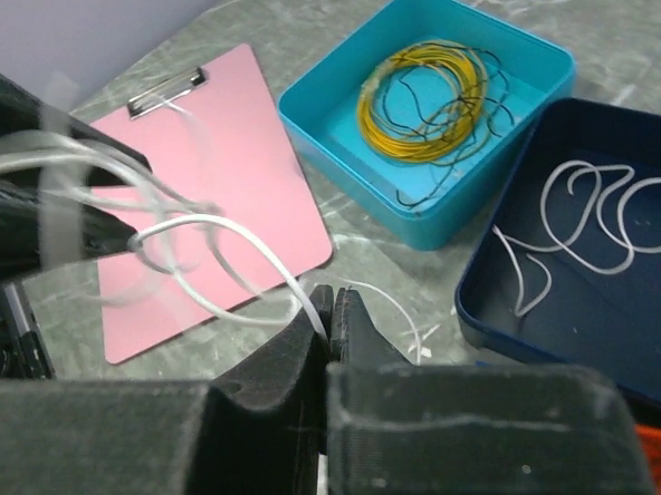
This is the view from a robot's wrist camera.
As for the point at (528, 1) and the point at (334, 356), the farther away is the point at (528, 1).
The distance between the lens and the point at (21, 154) is 0.169 meters.
In terms of distance to the camera, between the point at (278, 185) and the point at (516, 175) the larger belongs to the point at (278, 185).
The point at (172, 288) has a depth from the camera of 0.438 meters.
The straight-line distance between the point at (334, 356) and the point at (575, 133) is 0.342 meters.
Taking depth into account, the point at (278, 185) and the point at (516, 175) are 0.215 meters apart.
